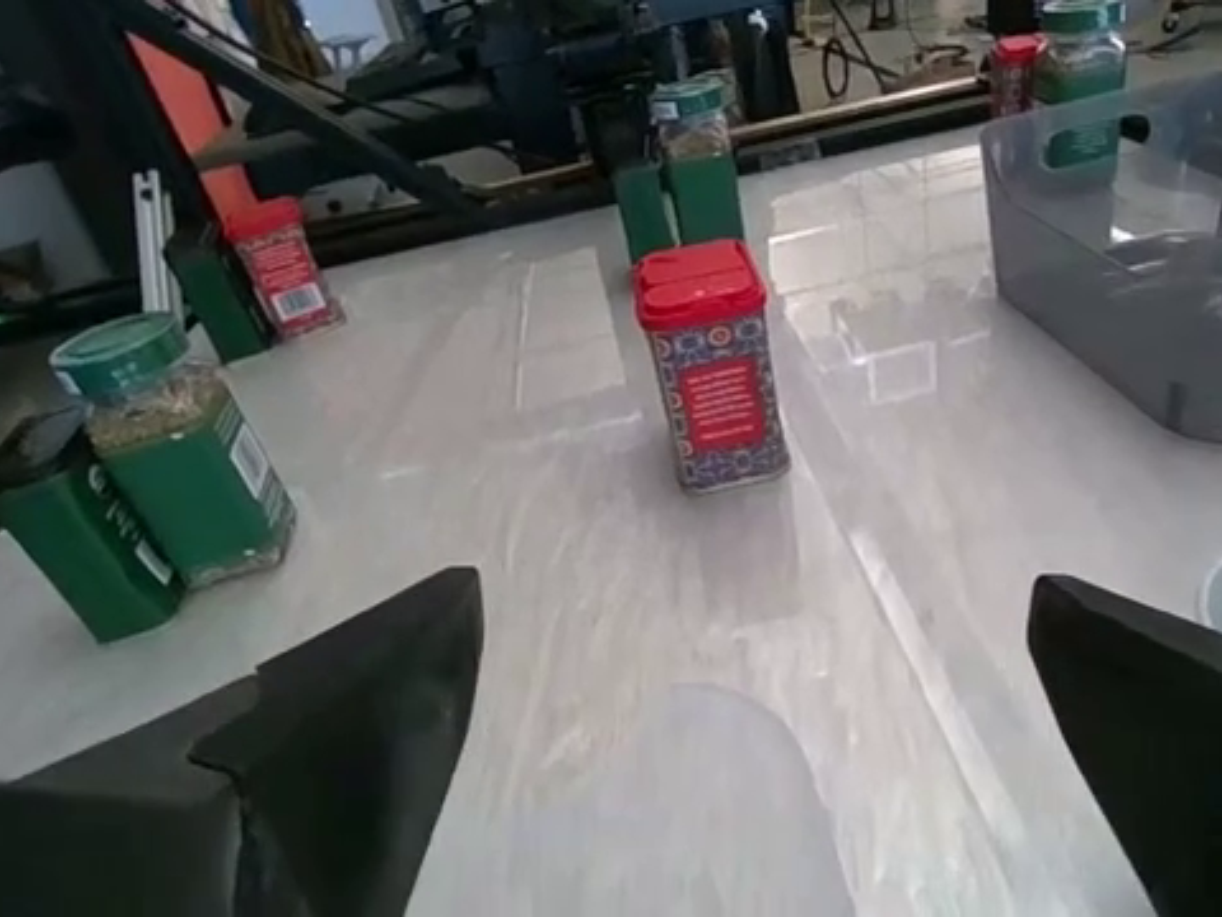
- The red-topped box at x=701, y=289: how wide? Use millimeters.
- around 43 millimeters
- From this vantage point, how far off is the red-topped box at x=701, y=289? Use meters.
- around 0.324 meters
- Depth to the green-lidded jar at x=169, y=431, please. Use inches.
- around 12.5 inches
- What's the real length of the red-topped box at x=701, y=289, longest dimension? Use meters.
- around 0.104 meters
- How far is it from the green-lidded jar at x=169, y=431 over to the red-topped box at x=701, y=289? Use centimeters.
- around 21.3 centimeters
